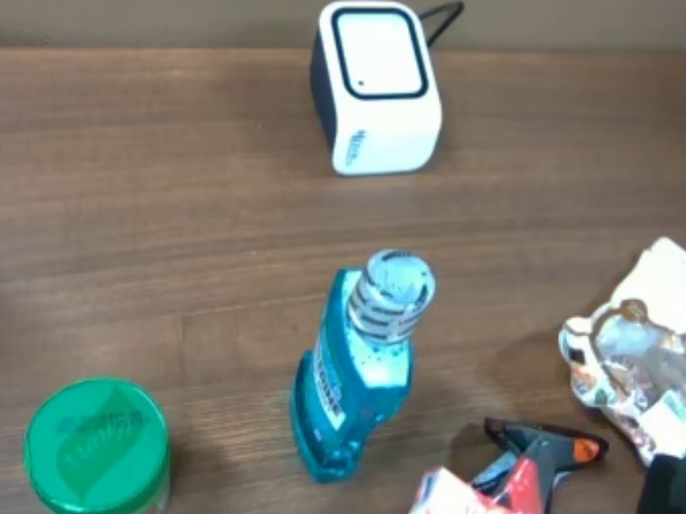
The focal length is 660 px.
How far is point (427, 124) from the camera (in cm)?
52.1
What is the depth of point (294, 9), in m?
0.603
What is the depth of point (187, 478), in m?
0.387
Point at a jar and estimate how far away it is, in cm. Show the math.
Location: (98, 430)
Endpoints: (25, 463), (168, 463)
Size in the image = 168 - 25 = 143 px
True size: about 6.4 cm
Depth = focal length * true size / size in the image = 660 * 6.4 / 143 = 29.5 cm
